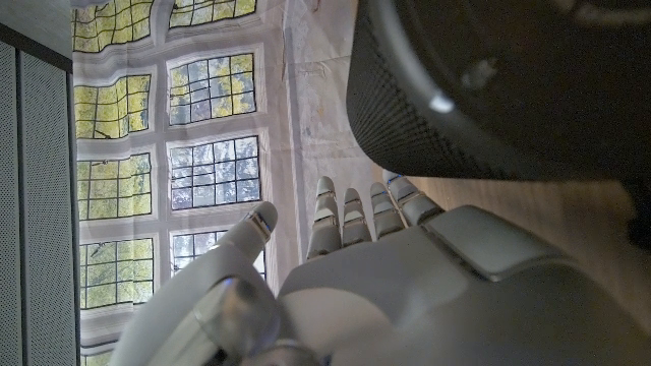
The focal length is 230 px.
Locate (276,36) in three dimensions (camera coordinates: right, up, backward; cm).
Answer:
(-13.0, 41.1, -66.1)

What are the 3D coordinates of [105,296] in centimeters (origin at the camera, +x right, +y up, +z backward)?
(-63.2, -29.0, -66.5)

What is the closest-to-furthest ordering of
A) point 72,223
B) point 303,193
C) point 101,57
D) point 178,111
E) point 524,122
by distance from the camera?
point 524,122, point 303,193, point 178,111, point 101,57, point 72,223

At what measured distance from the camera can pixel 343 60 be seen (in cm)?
63.4

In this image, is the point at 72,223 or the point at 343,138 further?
the point at 72,223

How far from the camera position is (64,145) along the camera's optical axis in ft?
3.897

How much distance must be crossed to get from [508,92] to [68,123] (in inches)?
72.07

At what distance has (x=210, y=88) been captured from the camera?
669 mm

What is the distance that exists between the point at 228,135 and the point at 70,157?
3.859ft

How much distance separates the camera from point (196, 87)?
2.223 ft

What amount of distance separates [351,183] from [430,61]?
1.836 feet

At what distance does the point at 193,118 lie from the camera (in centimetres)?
67.0

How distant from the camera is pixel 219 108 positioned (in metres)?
0.659

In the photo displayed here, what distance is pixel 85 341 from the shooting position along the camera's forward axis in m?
0.645

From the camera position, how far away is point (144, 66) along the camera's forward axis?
71.8 centimetres

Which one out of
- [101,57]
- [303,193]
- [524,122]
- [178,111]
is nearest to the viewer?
[524,122]

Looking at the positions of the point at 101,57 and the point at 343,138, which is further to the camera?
the point at 101,57

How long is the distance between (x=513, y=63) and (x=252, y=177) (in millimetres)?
625

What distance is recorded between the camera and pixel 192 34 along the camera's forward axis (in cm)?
70.3

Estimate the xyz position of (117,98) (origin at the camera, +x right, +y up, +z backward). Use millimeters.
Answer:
(-660, 271, -735)

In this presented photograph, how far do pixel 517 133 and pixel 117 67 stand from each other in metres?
1.047

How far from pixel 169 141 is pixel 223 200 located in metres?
0.243

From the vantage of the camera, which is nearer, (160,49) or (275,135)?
(275,135)
